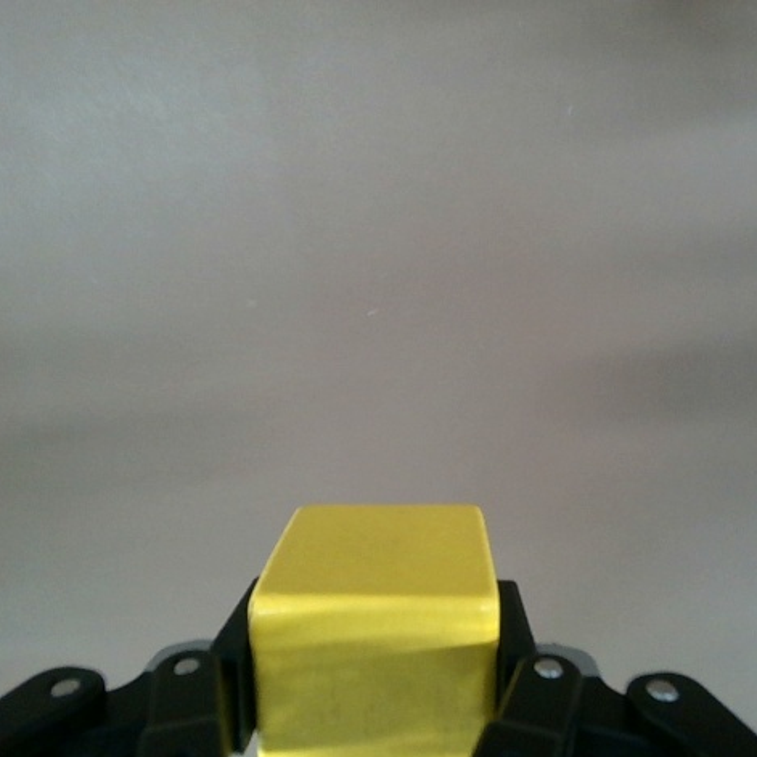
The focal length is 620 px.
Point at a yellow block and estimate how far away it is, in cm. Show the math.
Pixel: (373, 609)
Edge pixels: (251, 638), (497, 638)
Size in pixels = 497 - 251 = 246 px
Actual size ≈ 5.4 cm
Distance from the camera = focal length * actual size / size in pixels = 620 * 5.4 / 246 = 13.6 cm
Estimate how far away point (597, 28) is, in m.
0.420
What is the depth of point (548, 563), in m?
0.571
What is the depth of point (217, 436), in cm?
54.6
